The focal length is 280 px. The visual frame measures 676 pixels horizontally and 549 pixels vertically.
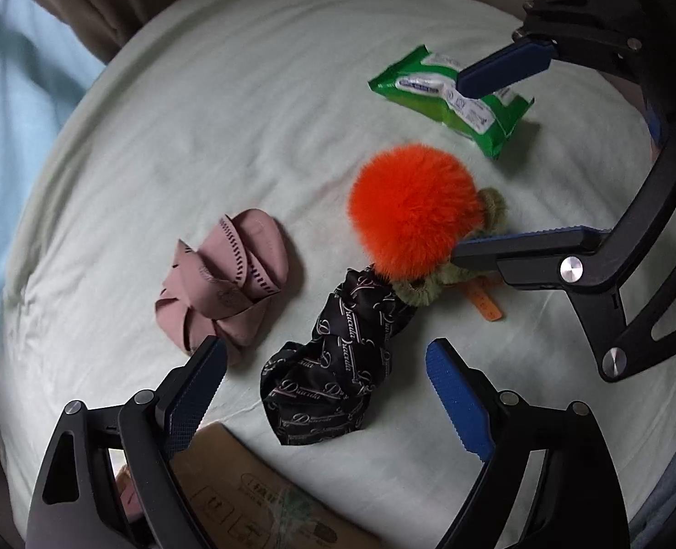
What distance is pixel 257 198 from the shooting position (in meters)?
0.190

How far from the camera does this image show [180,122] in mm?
219

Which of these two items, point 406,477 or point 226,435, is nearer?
point 406,477

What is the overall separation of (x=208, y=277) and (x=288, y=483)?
0.508 feet

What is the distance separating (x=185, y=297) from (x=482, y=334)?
18.1cm

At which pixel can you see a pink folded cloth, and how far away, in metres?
(225, 286), 0.147 metres

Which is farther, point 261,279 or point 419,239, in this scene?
point 261,279

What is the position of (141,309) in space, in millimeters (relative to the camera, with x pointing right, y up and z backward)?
(-167, -31, -196)

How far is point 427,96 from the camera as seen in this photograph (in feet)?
0.509

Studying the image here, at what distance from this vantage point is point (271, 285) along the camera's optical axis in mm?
161

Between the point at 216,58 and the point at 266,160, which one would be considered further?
the point at 216,58

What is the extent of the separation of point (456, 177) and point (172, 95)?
30.8 cm

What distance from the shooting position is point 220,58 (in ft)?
0.740

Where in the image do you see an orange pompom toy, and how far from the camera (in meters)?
(412,211), 0.114 meters

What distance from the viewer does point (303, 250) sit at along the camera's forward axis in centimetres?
17.9

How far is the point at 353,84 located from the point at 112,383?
0.351 metres

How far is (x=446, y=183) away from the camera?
11.3 centimetres

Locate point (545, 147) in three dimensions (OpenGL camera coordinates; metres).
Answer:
(0.160, 0.095, -0.156)

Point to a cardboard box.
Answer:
[273,510]

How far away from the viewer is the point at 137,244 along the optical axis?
0.206 meters

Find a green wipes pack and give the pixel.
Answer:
(456, 94)

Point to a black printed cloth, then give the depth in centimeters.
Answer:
[335,374], 12.9 centimeters
